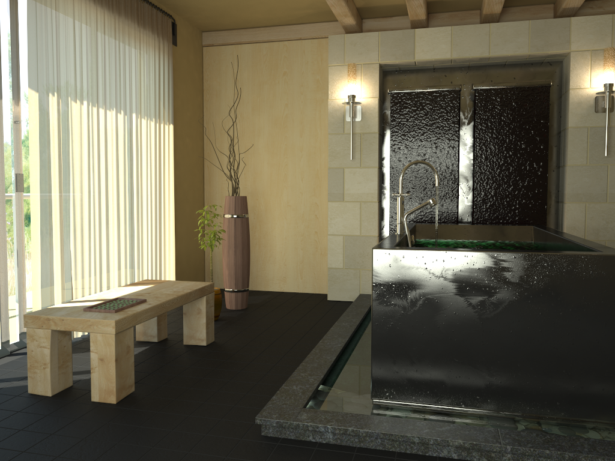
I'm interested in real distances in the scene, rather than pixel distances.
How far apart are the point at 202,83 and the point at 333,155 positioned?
5.48ft

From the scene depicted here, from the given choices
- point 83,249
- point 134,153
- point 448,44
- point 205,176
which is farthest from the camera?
point 205,176

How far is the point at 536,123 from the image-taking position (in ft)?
14.6

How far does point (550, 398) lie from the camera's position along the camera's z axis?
227cm

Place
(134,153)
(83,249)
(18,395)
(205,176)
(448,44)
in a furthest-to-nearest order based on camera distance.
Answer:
(205,176), (448,44), (134,153), (83,249), (18,395)

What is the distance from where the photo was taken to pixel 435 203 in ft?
10.7

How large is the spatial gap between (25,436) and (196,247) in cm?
328

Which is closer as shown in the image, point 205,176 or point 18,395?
point 18,395

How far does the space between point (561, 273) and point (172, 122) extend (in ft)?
12.0

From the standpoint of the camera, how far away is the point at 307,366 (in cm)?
283

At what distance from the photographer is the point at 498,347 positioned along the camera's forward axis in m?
2.31

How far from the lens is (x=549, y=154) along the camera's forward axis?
185 inches

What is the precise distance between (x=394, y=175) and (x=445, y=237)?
838 millimetres

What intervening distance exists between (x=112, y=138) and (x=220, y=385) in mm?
2141

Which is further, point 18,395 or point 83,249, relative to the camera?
point 83,249

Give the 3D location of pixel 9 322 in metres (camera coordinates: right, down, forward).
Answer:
(-1.87, 0.63, 3.35)

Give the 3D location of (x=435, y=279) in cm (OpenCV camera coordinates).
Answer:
(57, 25, 236)

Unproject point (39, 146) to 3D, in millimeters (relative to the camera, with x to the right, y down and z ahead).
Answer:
(-1646, -464, 3269)

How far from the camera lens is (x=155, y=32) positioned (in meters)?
4.51

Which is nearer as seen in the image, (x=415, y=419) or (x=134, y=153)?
(x=415, y=419)

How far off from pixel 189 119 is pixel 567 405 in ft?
13.6

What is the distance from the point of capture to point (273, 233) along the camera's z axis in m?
5.40

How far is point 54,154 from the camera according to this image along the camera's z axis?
3377 millimetres
